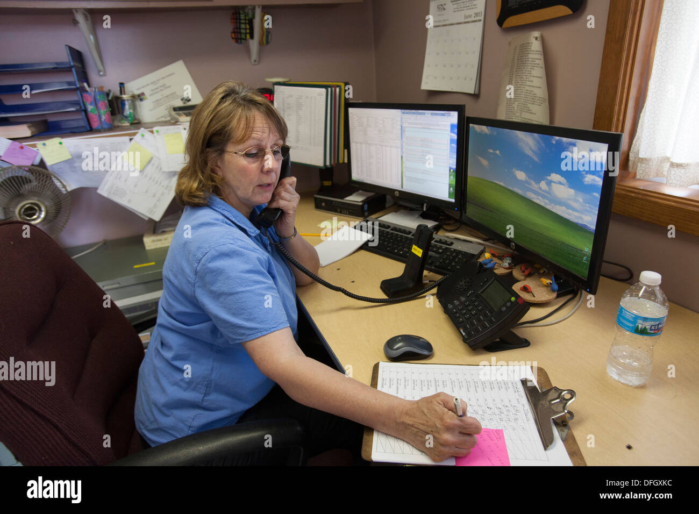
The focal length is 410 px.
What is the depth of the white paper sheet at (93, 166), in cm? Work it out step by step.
Opposite edges: (46, 165), (121, 162)
Real size ≈ 29.8 cm
Size in pixels = sqrt((121 - 46)^2 + (165 - 162)^2) = 75 px
Distance from the camera = focal length * real size / size in pixels = 410 * 29.8 / 75 = 162.9 cm
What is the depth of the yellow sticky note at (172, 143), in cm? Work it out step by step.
Opposite edges: (165, 143), (184, 143)
Real size ≈ 8.0 cm
Size in pixels = 184 - 165 = 19 px
Distance from the camera = focal length * real size / size in pixels = 410 * 8.0 / 19 = 172.6 cm
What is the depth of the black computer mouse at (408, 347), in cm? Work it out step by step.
Opposite edges: (383, 349), (432, 346)
Real size ≈ 10.8 cm
Size in pixels = sqrt((432 - 383)^2 + (349 - 346)^2) = 49 px
Distance from the camera = focal length * real size / size in pixels = 410 * 10.8 / 49 = 90.4 cm
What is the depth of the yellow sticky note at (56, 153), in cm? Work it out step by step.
Opposite edges: (41, 157), (67, 148)
Real size ≈ 10.3 cm
Size in pixels = sqrt((67 - 41)^2 + (157 - 148)^2) = 28 px
Distance from the camera = focal length * real size / size in pixels = 410 * 10.3 / 28 = 150.8 cm
